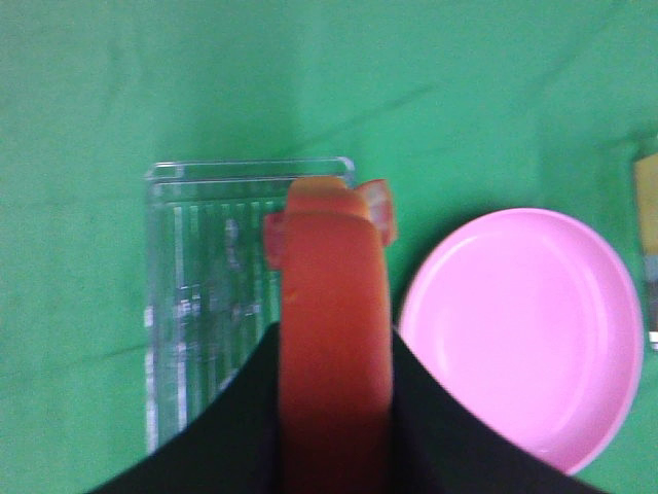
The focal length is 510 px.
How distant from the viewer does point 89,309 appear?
1.098 ft

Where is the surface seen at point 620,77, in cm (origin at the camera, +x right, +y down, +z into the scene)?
(27.0, -13.5, 47.1)

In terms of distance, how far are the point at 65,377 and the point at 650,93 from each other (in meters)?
0.540

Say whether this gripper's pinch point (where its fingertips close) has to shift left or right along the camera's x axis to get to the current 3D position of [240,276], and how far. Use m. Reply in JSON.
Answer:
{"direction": "left", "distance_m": 0.062}

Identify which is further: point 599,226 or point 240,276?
point 599,226

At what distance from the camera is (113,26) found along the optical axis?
357 millimetres

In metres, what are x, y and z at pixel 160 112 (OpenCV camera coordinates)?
(-0.117, -0.079, 0.359)

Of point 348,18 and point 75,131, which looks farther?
point 348,18

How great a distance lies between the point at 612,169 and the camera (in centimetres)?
46.0

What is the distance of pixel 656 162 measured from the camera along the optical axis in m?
0.435

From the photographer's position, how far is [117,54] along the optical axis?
356mm

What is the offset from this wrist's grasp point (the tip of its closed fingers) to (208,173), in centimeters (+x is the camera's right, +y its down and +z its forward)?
(-8.5, -6.8, 24.3)

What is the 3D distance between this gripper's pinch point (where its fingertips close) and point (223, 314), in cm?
24.9

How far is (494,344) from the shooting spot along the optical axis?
40.2cm

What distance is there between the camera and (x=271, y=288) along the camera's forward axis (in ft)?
1.207

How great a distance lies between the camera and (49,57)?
344mm

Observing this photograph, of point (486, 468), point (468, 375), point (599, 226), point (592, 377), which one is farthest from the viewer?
point (599, 226)

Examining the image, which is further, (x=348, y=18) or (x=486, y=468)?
(x=348, y=18)

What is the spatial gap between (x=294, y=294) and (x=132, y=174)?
0.992 ft

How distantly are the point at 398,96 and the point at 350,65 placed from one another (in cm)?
4.6

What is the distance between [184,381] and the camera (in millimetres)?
345

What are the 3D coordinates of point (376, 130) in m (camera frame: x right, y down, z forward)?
(0.040, -0.075, 0.402)

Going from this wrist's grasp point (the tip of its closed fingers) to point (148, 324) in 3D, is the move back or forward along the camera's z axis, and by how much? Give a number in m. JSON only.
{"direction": "forward", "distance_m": 0.222}

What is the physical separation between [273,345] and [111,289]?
0.272 metres

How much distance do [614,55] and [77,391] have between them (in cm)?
51.9

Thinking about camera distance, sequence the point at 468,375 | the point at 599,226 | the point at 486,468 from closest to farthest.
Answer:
the point at 486,468 < the point at 468,375 < the point at 599,226

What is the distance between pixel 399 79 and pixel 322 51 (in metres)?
0.066
